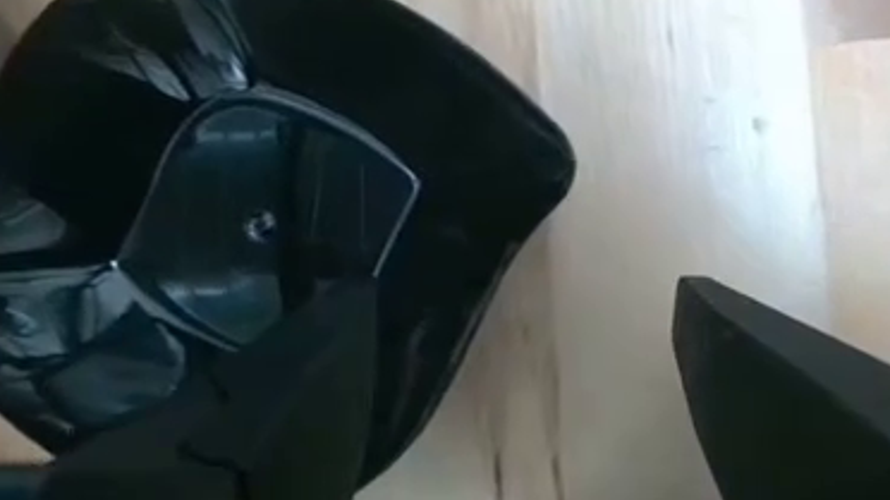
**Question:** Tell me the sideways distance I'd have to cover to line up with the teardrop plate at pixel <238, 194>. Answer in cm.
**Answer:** left: 4.1 centimetres

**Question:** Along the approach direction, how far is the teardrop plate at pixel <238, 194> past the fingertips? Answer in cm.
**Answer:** roughly 0.8 centimetres

